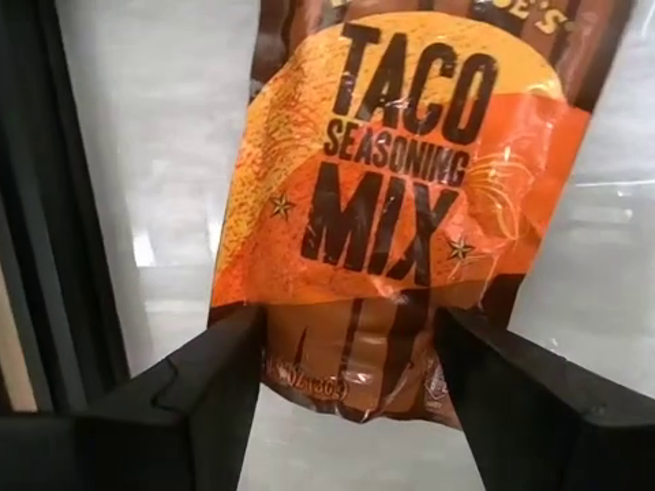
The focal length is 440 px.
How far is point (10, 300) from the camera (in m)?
0.130
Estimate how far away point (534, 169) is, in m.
0.091
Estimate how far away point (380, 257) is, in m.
0.096
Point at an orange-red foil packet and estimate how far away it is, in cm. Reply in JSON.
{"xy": [425, 100], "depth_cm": 8.9}
